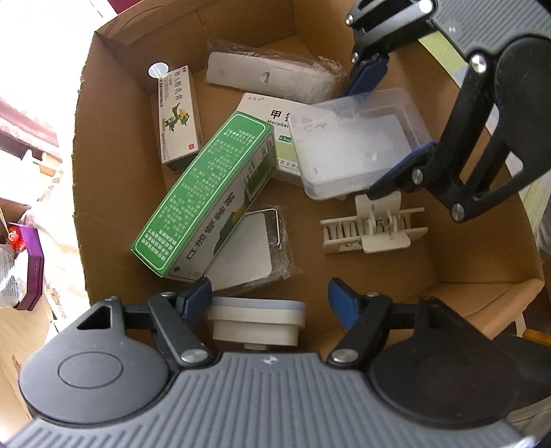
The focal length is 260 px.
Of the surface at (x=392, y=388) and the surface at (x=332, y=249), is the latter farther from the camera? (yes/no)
yes
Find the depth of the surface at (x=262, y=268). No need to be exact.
17 centimetres
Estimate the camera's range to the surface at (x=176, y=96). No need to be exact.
24 centimetres
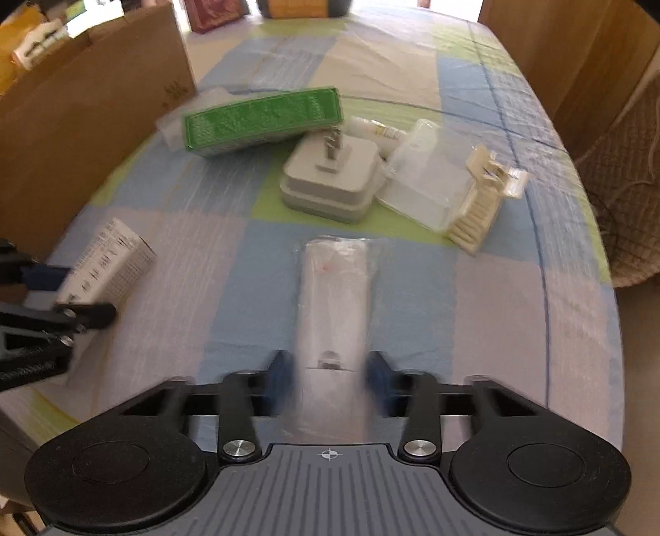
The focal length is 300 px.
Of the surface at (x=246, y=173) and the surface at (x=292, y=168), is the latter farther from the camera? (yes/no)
no
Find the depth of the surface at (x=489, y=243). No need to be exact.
21 centimetres
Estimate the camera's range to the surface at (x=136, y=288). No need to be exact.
23 centimetres
